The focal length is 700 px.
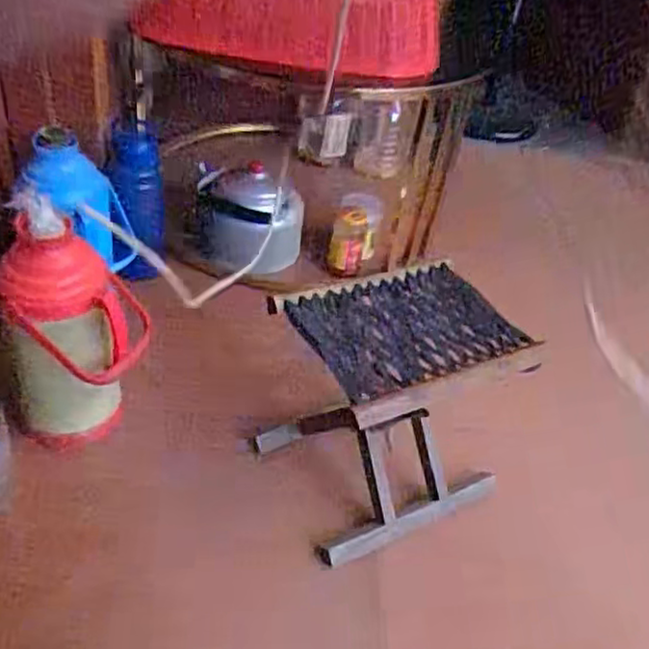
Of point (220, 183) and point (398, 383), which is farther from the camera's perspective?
point (220, 183)

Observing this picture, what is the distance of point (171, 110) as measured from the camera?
188.8cm

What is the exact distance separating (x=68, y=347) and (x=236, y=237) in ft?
1.869

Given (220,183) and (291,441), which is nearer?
(291,441)

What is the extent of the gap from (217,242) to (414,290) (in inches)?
23.84

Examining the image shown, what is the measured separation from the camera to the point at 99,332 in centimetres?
98.6

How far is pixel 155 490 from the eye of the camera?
3.756 ft

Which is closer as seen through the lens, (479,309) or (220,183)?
(479,309)

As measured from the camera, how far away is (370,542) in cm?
101.4

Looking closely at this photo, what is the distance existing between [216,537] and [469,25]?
996 mm

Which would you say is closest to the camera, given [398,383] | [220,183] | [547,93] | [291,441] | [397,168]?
[398,383]

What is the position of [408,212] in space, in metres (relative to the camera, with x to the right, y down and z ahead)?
(0.194, -0.259, 1.615)

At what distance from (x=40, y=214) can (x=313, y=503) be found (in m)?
0.605

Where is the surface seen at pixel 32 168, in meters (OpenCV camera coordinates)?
(-0.446, -0.237, 1.064)

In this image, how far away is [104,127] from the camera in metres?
1.344

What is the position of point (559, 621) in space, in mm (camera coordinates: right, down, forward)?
(336, 424, 1006)

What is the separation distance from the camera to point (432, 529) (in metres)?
1.104

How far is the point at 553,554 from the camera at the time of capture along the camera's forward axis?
1035 mm

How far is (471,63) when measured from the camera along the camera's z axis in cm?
136.6

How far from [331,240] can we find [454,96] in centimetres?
38.4

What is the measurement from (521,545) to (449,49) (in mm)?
883

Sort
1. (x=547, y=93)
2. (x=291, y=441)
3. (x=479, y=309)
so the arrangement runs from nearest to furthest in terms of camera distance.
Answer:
1. (x=479, y=309)
2. (x=291, y=441)
3. (x=547, y=93)

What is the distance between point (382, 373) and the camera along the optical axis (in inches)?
35.17
